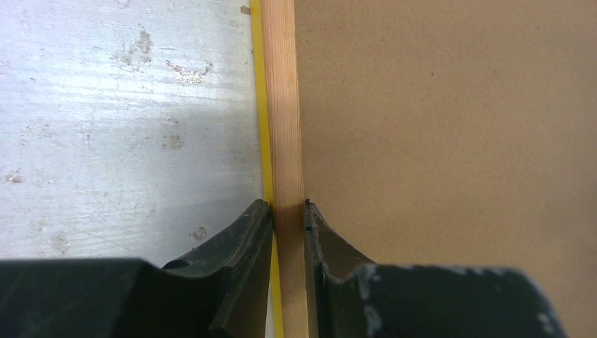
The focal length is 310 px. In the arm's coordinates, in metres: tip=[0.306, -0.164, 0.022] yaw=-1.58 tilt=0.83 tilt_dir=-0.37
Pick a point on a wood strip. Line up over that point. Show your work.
Wood strip: at (284, 119)
Where the gripper would land: (286, 207)
Offset right in the picture ~ -0.002 m
Offset up in the picture ~ 0.042 m
Picture right, in the arm's axes = (cos(yaw), sin(yaw)) = (cos(-1.58), sin(-1.58)) = (-0.009, -1.000)
Picture up, in the arm's axes = (-sin(yaw), cos(yaw)) = (1.000, -0.009)
Move = offset right * picture right + offset up * picture up = -0.002 * (-0.009, -1.000) + 0.042 * (1.000, -0.009) = (0.042, 0.002) m
New position = tip + move = (0.306, -0.164) + (0.042, 0.002) = (0.348, -0.162) m
Length of the move = sqrt(0.042**2 + 0.002**2) = 0.042 m
Lined up before the move (within 0.02 m)? 0.042 >= 0.02, so no
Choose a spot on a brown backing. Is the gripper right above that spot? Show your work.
Brown backing: at (448, 84)
Where the gripper would land: (286, 207)
Offset right in the picture ~ 0.098 m
Offset up in the picture ~ 0.065 m
Picture right, in the arm's axes = (cos(yaw), sin(yaw)) = (cos(-1.58), sin(-1.58)) = (-0.009, -1.000)
Picture up, in the arm's axes = (-sin(yaw), cos(yaw)) = (1.000, -0.009)
Move = offset right * picture right + offset up * picture up = 0.098 * (-0.009, -1.000) + 0.065 * (1.000, -0.009) = (0.064, -0.099) m
New position = tip + move = (0.306, -0.164) + (0.064, -0.099) = (0.370, -0.263) m
Length of the move = sqrt(0.064**2 + (-0.099)**2) = 0.118 m
Lined up (within 0.02 m)? 0.118 >= 0.02, so no
